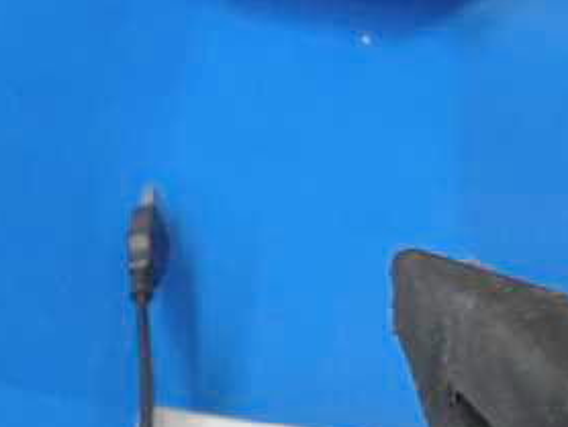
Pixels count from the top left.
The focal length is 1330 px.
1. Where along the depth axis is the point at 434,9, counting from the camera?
The point at 434,9 sits about 43.7 cm away.
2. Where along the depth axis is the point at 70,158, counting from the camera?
The point at 70,158 sits about 38.5 cm away.
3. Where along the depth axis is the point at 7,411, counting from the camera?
The point at 7,411 sits about 34.1 cm away.
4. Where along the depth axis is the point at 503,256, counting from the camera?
The point at 503,256 sits about 38.8 cm away.
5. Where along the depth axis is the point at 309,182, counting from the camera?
The point at 309,182 sits about 39.2 cm away.
